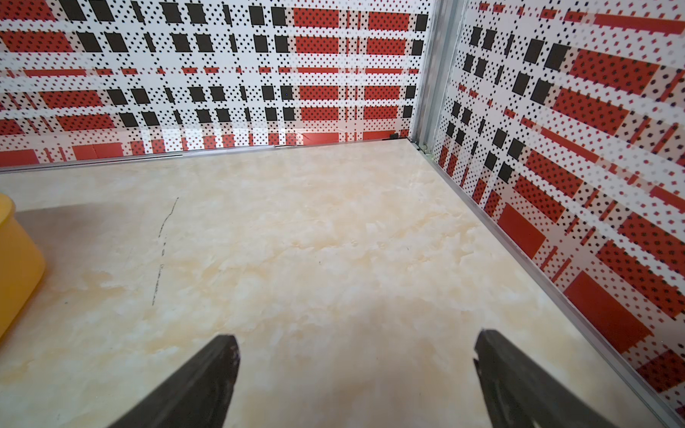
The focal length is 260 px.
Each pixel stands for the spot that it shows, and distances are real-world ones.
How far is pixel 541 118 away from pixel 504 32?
0.389 ft

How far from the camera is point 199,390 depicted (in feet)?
0.270

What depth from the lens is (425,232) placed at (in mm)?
310

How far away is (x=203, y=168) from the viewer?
1.343 feet

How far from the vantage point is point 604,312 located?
0.820 feet

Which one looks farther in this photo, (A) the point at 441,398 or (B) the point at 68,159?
(B) the point at 68,159

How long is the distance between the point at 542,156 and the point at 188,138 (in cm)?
53.0

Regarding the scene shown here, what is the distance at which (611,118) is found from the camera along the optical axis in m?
0.223

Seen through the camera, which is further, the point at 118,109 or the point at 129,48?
the point at 118,109

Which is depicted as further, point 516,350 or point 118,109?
point 118,109

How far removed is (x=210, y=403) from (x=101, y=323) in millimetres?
205

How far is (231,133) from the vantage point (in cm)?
45.9

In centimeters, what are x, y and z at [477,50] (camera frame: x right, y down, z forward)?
(19.6, -22.2, 35.9)

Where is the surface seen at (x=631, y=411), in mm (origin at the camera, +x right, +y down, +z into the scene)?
(207, 132, 178)

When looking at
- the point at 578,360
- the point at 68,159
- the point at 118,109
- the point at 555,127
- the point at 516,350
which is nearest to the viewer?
the point at 516,350

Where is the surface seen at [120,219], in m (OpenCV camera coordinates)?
(-0.262, 0.006, 0.315)

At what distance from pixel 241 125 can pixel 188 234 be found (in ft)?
0.756

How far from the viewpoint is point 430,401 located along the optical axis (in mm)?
182

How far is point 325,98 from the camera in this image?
455 millimetres

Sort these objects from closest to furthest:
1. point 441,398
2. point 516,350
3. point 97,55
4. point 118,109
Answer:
point 516,350 → point 441,398 → point 97,55 → point 118,109

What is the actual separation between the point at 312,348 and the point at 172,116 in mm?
419

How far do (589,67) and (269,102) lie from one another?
42.0cm

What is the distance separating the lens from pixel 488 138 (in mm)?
364
